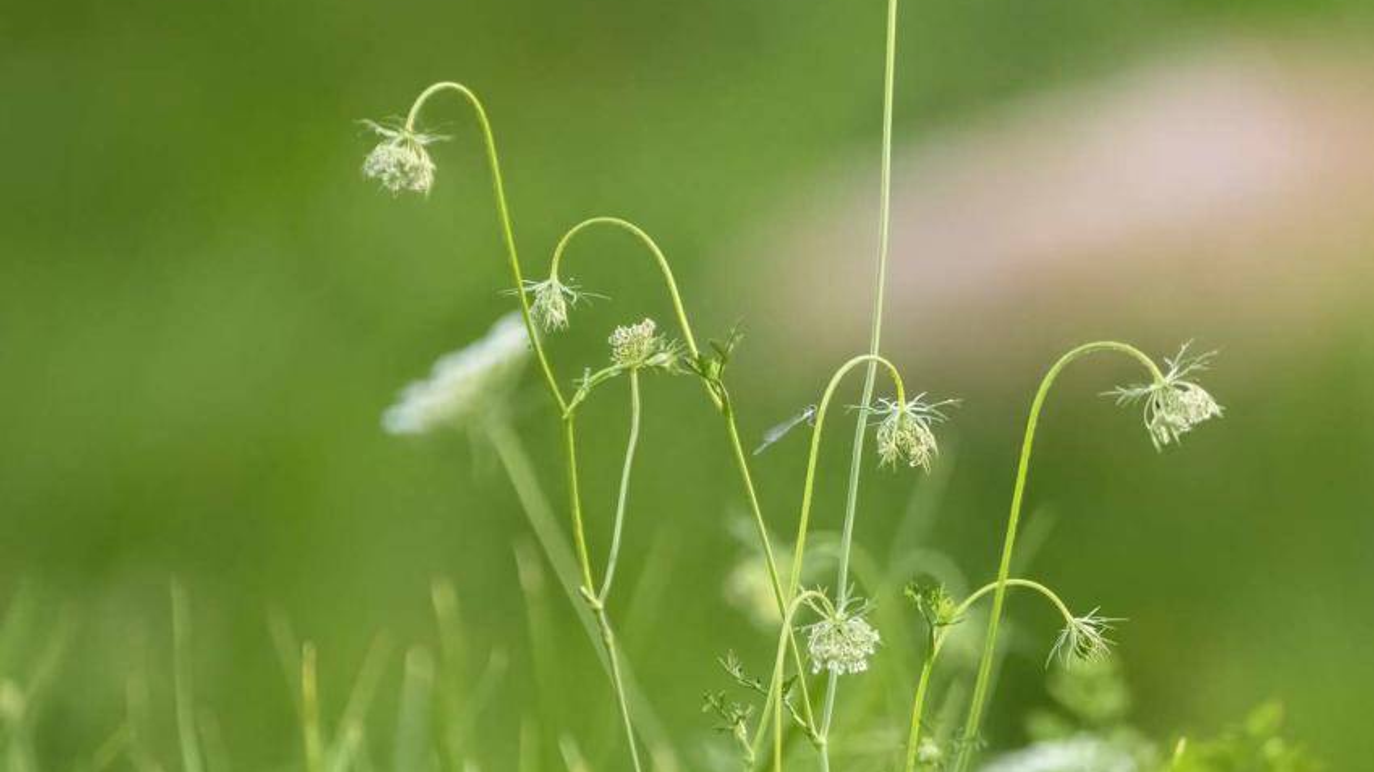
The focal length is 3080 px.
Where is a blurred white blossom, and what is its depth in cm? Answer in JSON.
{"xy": [463, 381], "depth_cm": 92.9}
